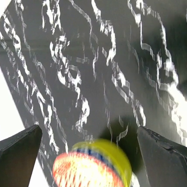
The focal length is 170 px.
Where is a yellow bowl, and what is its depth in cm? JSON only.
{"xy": [95, 171], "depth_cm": 21.8}
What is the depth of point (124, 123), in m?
0.261
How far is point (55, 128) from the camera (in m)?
0.377
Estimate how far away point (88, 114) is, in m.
0.303
